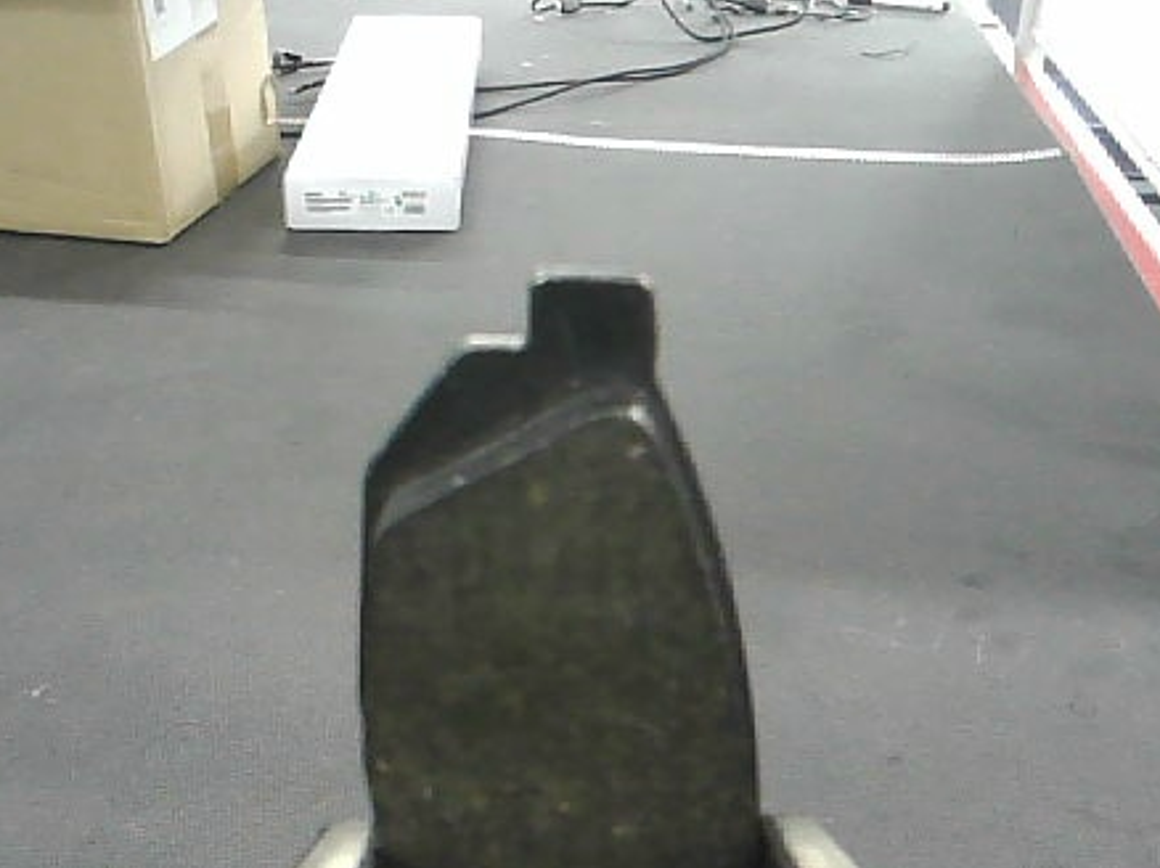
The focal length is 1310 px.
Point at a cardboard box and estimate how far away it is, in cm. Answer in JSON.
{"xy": [107, 117], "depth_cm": 97.8}
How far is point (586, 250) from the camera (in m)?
1.042
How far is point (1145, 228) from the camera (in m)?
1.086
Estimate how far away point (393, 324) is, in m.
0.923
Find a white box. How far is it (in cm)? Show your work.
Pixel: (377, 162)
Edge pixels: (308, 123), (467, 123)
Size in pixels = 467 - 308 = 159 px
Real size: about 13.8 cm
Depth = focal length * real size / size in pixels = 1310 * 13.8 / 159 = 113.7 cm
